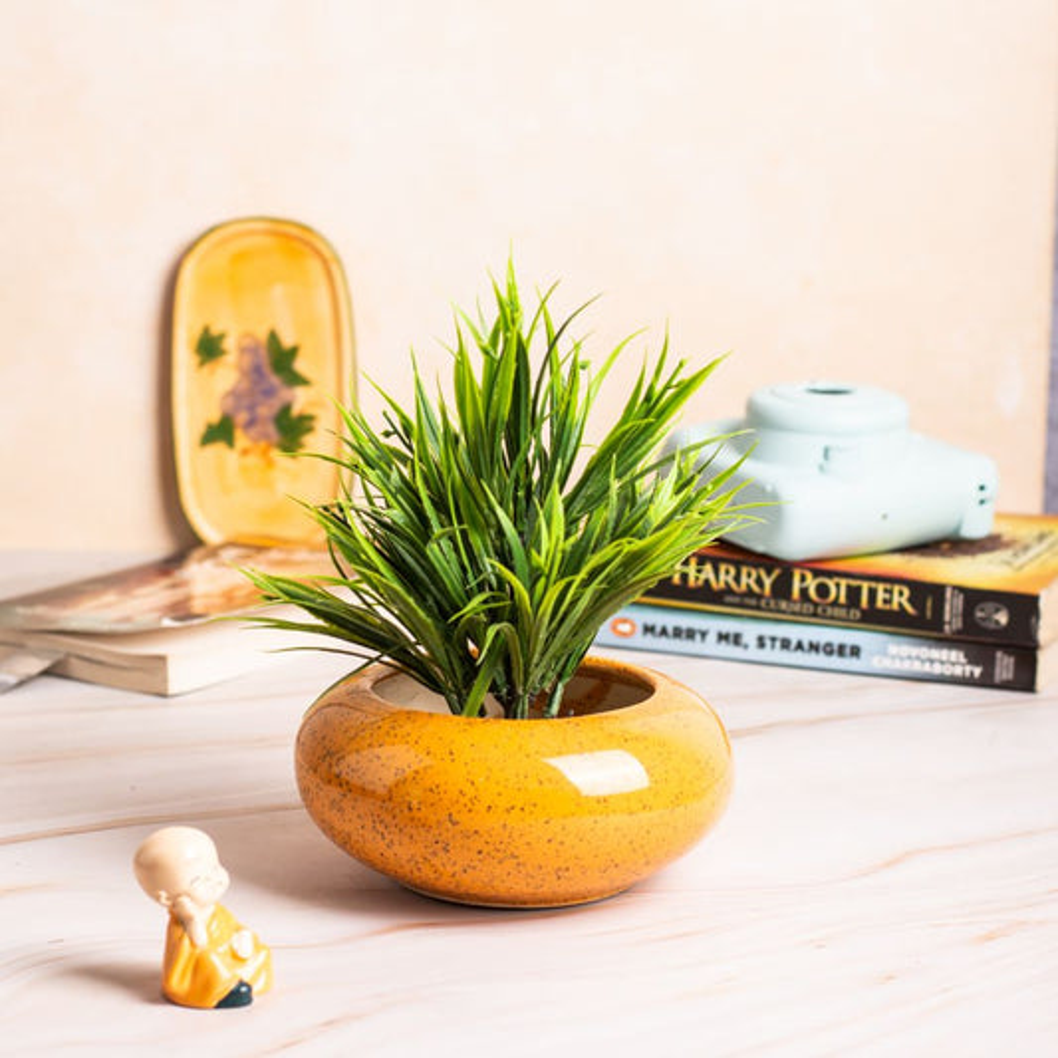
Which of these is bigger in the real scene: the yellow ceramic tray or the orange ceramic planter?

yellow ceramic tray

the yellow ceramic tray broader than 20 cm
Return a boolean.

False

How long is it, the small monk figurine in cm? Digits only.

6.1

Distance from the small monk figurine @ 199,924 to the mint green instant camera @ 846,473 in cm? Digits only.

47.8

